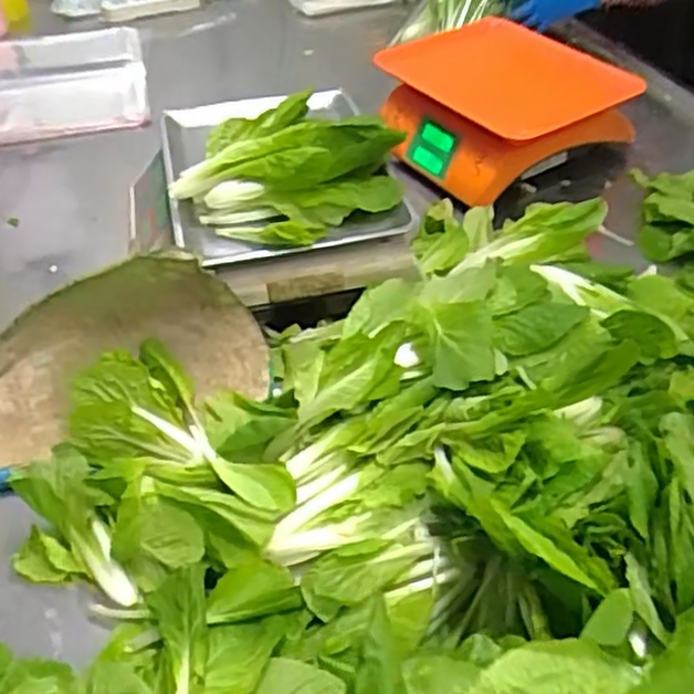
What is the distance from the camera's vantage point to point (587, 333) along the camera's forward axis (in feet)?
2.22

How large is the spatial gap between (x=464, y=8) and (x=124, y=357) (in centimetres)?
90.0

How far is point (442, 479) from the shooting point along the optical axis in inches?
22.21

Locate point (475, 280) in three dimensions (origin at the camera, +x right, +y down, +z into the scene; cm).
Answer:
(12.4, -6.4, 75.1)

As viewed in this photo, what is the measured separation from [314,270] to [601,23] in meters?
0.90

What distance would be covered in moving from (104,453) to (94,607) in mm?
136

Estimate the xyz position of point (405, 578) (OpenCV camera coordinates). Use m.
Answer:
(0.042, 0.168, 0.567)

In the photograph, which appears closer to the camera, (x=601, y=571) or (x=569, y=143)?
(x=601, y=571)

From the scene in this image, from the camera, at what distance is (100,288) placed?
2.465ft

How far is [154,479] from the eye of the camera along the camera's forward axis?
68.5cm

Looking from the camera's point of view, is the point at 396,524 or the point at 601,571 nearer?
the point at 601,571

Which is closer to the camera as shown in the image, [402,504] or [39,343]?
[402,504]

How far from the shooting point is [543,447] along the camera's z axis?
0.52 m

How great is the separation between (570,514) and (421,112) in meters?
0.67

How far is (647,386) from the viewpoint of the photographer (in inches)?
25.48

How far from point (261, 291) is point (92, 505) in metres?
0.27

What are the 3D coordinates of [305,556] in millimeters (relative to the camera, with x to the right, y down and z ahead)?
(-33, 168, 626)

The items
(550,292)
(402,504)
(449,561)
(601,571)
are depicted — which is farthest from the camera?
(550,292)

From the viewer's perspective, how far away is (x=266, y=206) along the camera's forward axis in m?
0.81

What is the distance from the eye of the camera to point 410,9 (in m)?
1.48

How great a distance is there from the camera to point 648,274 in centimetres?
82.7

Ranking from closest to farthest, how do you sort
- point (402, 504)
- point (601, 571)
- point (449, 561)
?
point (601, 571), point (449, 561), point (402, 504)
